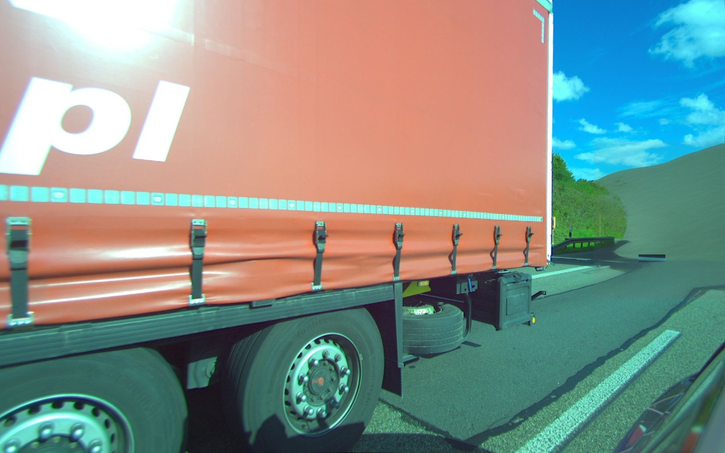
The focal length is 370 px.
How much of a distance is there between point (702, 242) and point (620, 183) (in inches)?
118

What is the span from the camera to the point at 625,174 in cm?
1372

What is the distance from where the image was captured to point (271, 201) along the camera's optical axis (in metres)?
2.14

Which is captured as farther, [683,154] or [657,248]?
[683,154]

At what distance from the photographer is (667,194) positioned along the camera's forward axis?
46.5ft

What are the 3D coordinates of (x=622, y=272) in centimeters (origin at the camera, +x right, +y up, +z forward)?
(811, -148, 1148)

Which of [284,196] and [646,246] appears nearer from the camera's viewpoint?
[284,196]

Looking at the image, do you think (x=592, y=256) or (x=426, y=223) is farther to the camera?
(x=592, y=256)

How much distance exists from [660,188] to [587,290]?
9.16 meters

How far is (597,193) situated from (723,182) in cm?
3955

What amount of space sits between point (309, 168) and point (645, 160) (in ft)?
51.4

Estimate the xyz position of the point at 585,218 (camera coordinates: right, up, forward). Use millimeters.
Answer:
(22395, 380, 36774)

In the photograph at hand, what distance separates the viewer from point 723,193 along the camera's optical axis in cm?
1482

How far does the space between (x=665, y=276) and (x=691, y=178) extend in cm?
371

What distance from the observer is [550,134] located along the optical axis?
419cm

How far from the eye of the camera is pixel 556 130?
13.8 feet

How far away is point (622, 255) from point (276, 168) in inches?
595

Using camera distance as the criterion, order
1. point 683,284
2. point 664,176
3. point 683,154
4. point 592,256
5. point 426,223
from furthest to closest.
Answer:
1. point 592,256
2. point 683,154
3. point 664,176
4. point 683,284
5. point 426,223

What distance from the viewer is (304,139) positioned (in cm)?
208

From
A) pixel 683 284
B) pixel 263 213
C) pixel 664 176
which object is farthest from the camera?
pixel 664 176

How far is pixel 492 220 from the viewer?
3804mm

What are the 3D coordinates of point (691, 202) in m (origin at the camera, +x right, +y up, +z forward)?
(10.85, 0.61, 12.19)

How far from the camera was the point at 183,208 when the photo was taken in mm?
1819
